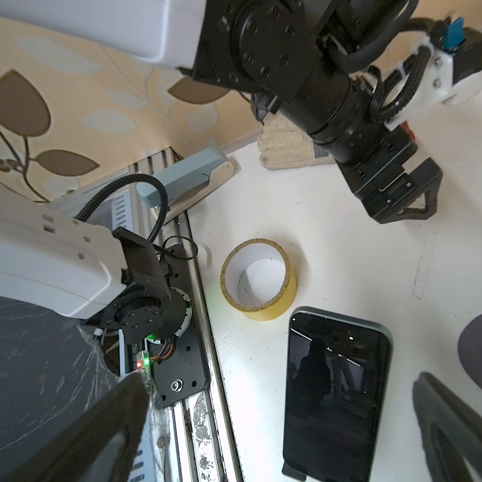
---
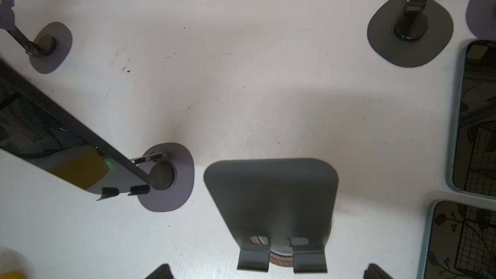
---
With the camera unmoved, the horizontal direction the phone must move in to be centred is right.
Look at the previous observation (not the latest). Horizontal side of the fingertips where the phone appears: right
